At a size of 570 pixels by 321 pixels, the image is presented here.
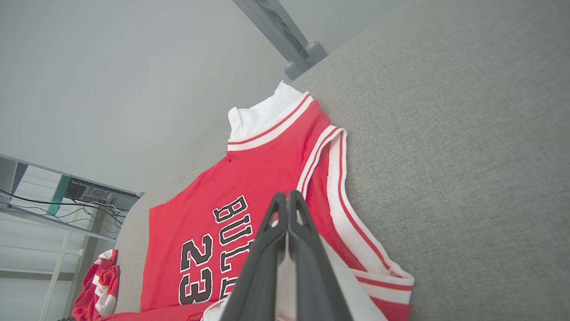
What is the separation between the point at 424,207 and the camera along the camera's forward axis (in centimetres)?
15.6

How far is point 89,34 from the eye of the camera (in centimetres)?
47.7

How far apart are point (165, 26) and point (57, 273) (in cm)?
224.6

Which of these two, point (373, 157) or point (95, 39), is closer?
point (373, 157)

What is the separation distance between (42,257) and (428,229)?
2545mm

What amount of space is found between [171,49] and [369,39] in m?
0.471

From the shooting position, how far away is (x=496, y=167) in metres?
0.140

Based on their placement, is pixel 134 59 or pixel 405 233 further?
pixel 134 59

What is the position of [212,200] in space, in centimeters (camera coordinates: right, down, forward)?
(-10.6, 6.0, 32.6)

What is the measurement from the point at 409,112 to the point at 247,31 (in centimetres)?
45.5

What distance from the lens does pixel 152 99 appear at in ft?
2.095

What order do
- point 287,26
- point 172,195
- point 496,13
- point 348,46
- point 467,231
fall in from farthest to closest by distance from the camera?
1. point 287,26
2. point 172,195
3. point 348,46
4. point 496,13
5. point 467,231

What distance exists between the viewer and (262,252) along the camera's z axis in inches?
2.69

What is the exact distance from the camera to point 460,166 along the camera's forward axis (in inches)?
6.02

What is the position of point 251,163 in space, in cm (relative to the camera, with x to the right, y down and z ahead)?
(-4.4, 0.5, 30.1)

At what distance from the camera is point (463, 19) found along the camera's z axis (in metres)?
0.199

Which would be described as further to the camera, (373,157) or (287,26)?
(287,26)

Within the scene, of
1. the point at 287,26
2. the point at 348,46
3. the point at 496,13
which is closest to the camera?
the point at 496,13

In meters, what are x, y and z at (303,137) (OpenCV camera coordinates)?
(0.022, -0.026, 0.254)

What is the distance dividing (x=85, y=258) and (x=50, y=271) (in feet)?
0.757

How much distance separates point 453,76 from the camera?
0.603 feet

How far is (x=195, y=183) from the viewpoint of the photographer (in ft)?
1.259

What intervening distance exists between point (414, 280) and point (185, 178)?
0.412 m
